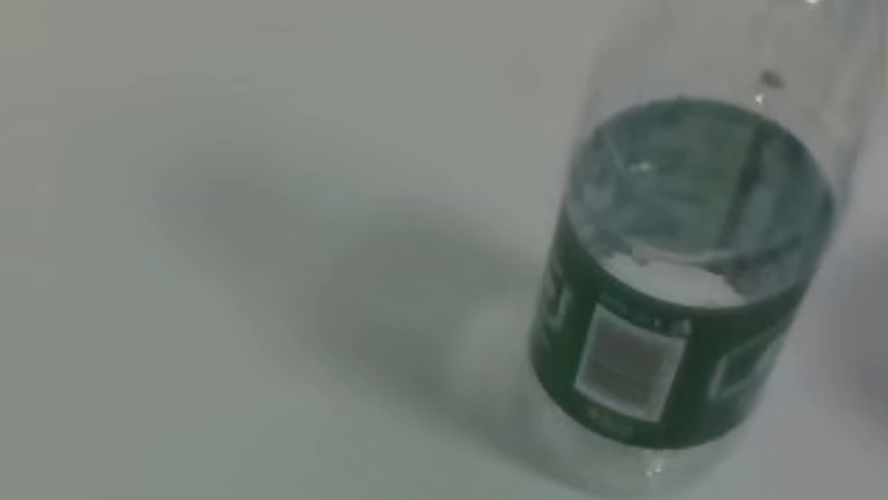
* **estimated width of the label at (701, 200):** 55 mm
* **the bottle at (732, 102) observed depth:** 330 mm
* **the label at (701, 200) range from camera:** 338 mm
